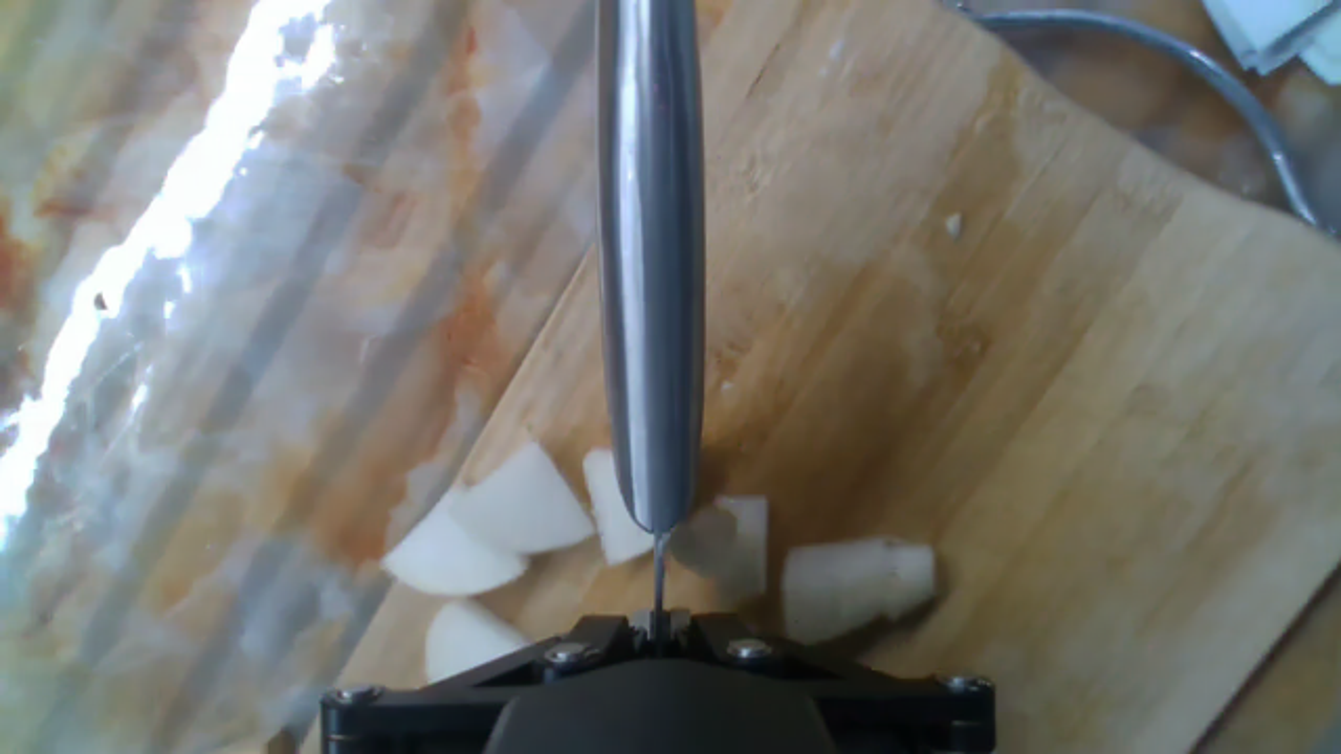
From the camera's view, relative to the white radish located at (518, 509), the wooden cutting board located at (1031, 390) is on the right.
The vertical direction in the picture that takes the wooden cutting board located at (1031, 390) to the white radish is down.
